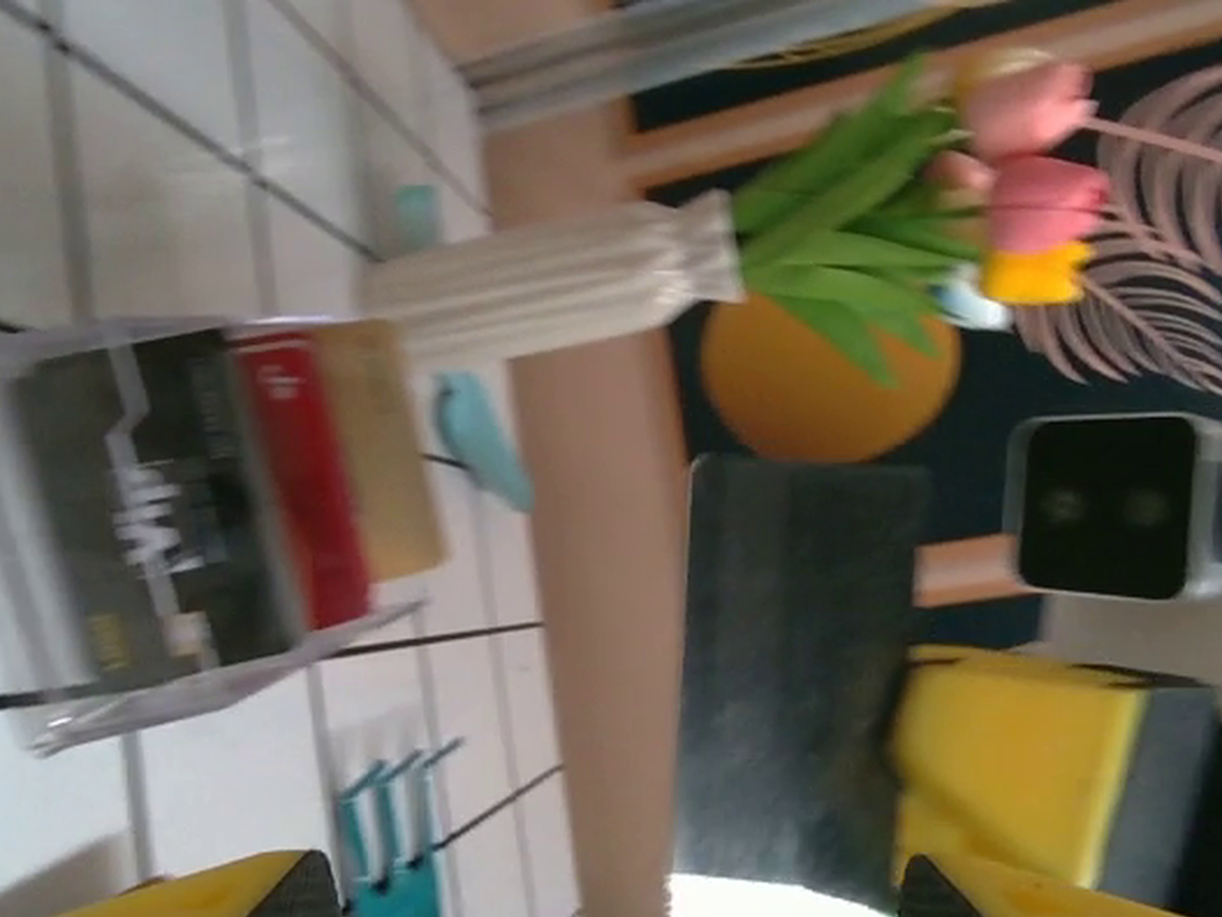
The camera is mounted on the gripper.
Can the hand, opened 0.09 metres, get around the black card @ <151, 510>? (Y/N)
Y

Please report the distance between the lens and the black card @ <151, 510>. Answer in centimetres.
24.3 centimetres

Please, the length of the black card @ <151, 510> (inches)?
3.4 inches

